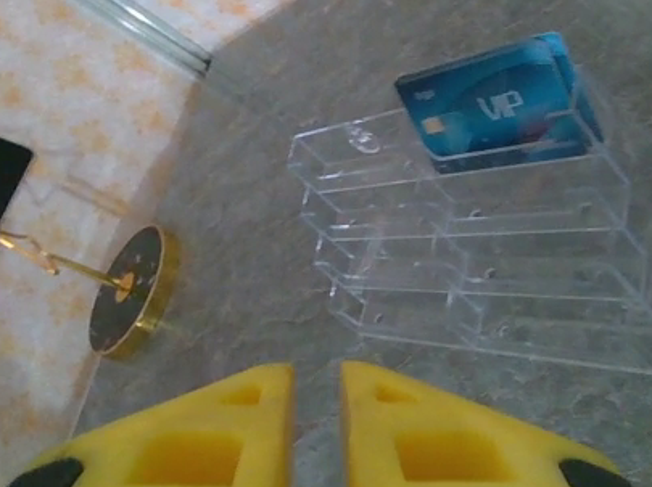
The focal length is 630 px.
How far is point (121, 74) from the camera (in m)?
0.914
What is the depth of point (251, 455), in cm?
6.5
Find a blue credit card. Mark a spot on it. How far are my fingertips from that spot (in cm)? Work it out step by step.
Where the fingertips would meet: at (319, 391), depth ≈ 9.3 cm
Blue credit card: at (495, 108), depth ≈ 29.3 cm
Forward = object depth − fingertip depth = 29.3 − 9.3 = 20.0 cm
Right of the fingertips ≈ 8.2 cm
Down from the fingertips ≈ -5.7 cm
Straight-line distance = √(forward² + right² + down²) = √(20.0² + 8.2² + (-5.7)²) = 22.4 cm
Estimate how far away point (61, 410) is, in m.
0.775
